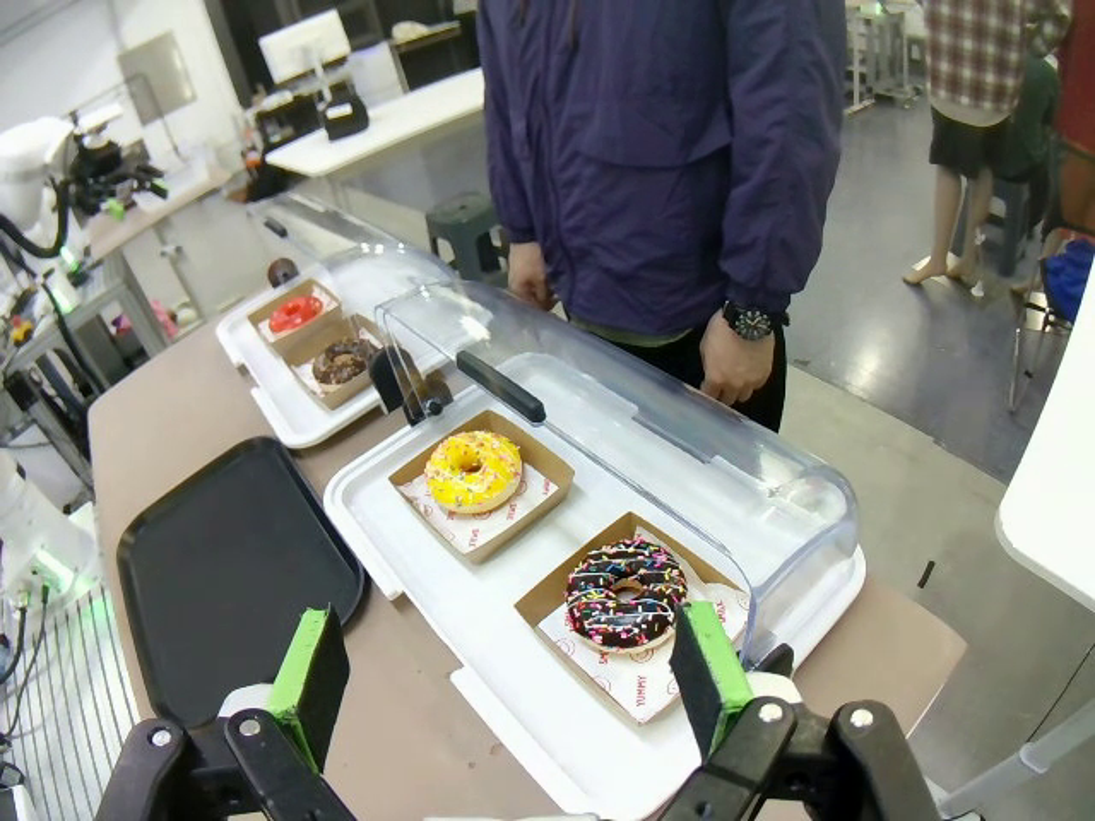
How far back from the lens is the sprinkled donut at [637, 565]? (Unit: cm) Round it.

47cm

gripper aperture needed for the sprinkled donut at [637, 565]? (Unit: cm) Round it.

9cm

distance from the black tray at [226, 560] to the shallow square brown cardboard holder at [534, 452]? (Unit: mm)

359mm

